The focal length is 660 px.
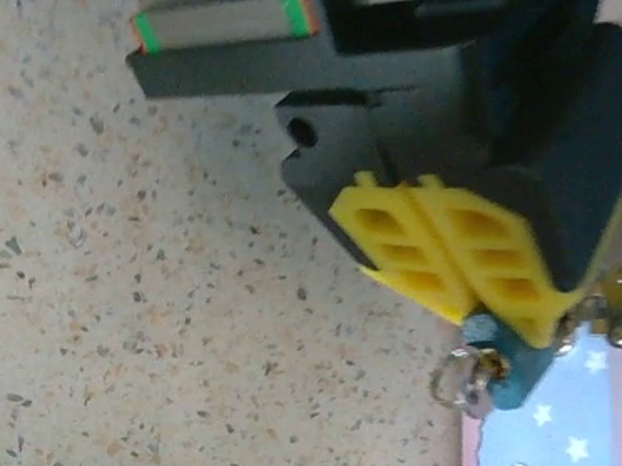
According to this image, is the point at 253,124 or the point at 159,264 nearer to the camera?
the point at 159,264

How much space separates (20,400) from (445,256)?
0.101m

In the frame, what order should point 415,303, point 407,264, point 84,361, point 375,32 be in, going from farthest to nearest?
1. point 415,303
2. point 84,361
3. point 407,264
4. point 375,32

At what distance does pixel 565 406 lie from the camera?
0.171 m

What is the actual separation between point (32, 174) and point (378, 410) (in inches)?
4.46

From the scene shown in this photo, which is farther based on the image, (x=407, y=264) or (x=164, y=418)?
(x=164, y=418)

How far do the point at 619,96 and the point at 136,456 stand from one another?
137 millimetres

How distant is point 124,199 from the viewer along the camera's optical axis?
178 mm

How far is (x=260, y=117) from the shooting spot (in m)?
0.204

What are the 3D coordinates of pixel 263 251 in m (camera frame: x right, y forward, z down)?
(-0.013, 0.192, 0.006)

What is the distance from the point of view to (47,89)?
17.6cm

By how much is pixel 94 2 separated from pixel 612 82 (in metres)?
0.136

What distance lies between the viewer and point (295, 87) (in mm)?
108

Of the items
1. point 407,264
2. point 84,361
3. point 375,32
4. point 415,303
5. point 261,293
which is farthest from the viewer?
point 415,303

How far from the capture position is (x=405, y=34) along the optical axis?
0.326 feet

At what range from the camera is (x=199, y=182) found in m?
0.189

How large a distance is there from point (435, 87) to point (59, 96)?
0.117m

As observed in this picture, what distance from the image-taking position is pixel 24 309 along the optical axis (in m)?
0.159

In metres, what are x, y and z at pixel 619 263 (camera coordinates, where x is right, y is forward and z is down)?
(0.082, 0.164, 0.008)

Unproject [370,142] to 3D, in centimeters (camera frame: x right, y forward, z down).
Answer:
(1.0, 10.9, -1.5)

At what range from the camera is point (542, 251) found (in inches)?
4.40

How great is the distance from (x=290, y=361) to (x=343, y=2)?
0.372 ft

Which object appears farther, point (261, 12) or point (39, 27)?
point (39, 27)
